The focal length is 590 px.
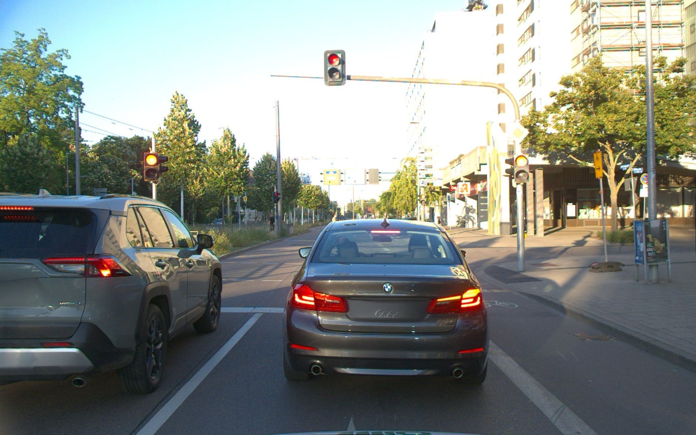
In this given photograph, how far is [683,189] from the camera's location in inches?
1873

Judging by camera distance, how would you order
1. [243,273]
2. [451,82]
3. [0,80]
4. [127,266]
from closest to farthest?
[127,266] → [243,273] → [451,82] → [0,80]

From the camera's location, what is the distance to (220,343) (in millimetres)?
7120

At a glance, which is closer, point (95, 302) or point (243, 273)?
point (95, 302)

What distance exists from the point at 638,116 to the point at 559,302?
96.9 feet

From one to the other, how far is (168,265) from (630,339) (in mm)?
5719

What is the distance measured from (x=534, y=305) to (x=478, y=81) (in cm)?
797

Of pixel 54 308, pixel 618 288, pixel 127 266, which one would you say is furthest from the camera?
pixel 618 288

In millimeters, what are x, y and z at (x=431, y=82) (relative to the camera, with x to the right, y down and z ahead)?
(2217, -3547, 16620)

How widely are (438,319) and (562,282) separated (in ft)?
30.9

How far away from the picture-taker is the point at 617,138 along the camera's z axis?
1271 inches

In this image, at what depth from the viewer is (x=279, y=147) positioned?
44.8 metres

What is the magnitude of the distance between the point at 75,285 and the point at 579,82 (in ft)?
108

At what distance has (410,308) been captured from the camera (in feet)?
14.9

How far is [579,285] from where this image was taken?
12.3 m

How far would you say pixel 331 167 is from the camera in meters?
75.4

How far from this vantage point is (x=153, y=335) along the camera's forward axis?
5049mm

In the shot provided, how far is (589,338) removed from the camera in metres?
7.64

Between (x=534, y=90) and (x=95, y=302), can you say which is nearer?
(x=95, y=302)

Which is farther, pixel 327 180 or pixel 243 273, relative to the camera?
pixel 327 180

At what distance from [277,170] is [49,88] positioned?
36.3m

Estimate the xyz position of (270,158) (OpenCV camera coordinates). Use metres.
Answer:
(-7.41, -4.69, 51.91)

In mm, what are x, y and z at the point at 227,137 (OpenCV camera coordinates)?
(-7595, -4370, 35167)
